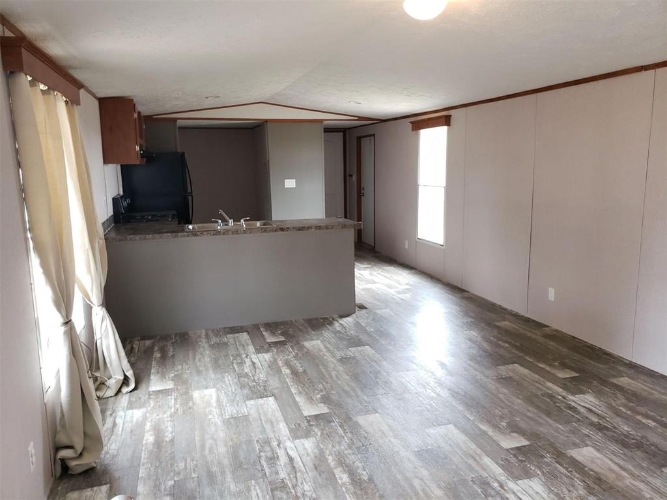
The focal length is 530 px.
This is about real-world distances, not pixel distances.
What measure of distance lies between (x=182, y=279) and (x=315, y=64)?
217 centimetres

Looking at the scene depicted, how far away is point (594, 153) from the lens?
165 inches

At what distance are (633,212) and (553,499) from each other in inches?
92.8

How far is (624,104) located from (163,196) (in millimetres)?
5120

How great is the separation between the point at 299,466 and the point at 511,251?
3.41 meters

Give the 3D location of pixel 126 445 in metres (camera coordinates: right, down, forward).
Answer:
(-1.13, 1.07, 2.87)

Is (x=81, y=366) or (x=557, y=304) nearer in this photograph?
(x=81, y=366)

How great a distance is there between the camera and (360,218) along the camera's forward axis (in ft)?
30.5

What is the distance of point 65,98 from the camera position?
296 cm

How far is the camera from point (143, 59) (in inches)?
124

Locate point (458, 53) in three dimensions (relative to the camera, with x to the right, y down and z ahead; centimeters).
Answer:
(85, -134, 358)

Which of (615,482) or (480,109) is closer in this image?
(615,482)

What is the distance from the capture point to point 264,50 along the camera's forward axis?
341cm

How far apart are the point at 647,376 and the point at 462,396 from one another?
1.38 m

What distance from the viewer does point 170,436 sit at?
2965 mm

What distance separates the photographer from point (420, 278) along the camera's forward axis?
6.77m

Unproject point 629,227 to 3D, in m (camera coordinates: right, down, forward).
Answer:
(2.18, -0.16, 3.88)

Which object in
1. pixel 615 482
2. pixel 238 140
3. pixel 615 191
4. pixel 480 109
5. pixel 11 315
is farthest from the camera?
pixel 238 140

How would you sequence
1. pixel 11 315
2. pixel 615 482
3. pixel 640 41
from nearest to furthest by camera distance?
pixel 11 315, pixel 615 482, pixel 640 41

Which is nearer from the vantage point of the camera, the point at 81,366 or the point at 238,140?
the point at 81,366

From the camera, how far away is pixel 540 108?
15.5 feet

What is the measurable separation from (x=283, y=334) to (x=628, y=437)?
9.01 ft

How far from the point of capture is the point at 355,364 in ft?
13.0
